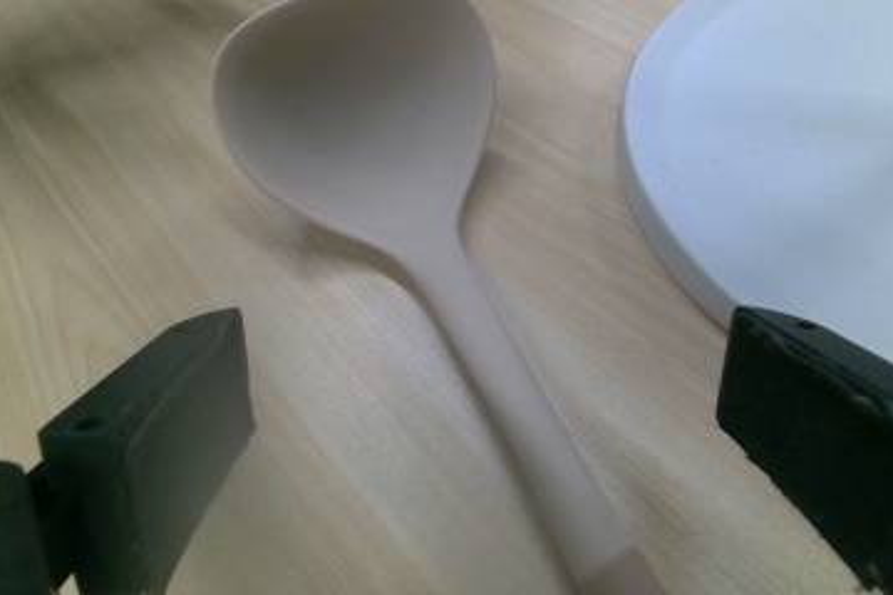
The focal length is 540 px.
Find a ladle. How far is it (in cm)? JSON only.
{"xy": [353, 80], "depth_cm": 17.2}
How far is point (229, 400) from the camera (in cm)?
8.6
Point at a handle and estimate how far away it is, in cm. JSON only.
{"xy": [591, 536], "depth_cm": 12.4}
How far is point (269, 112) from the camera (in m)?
0.165
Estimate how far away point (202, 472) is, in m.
0.077
